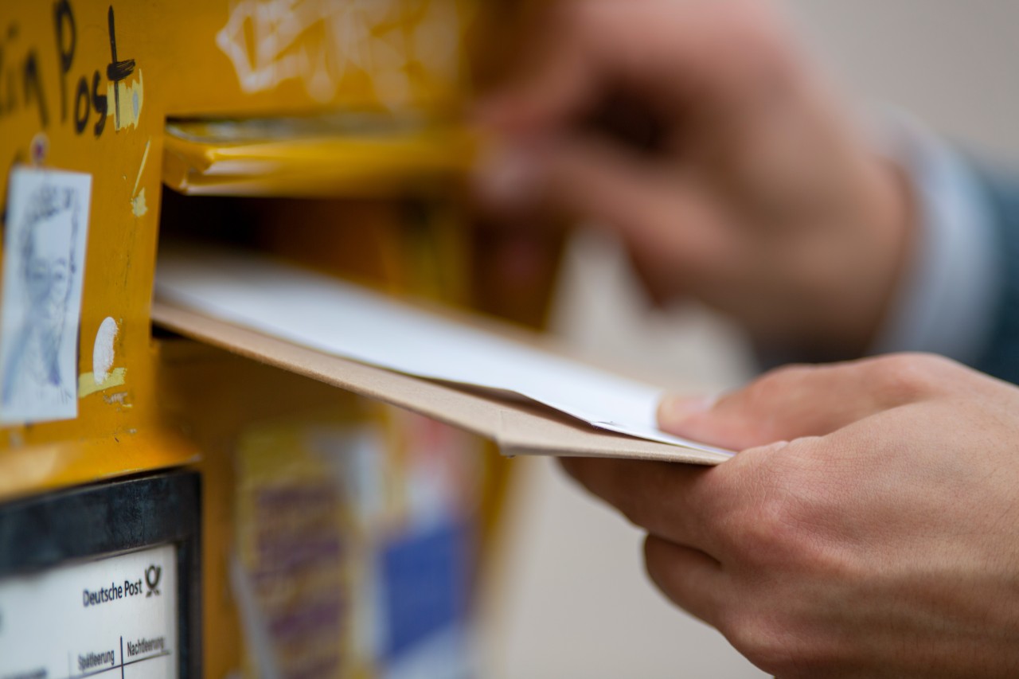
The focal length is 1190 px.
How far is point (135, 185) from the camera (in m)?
0.270
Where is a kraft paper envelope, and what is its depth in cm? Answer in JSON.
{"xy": [413, 359], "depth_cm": 30.7}
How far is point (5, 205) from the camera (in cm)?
24.0
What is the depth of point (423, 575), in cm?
42.0
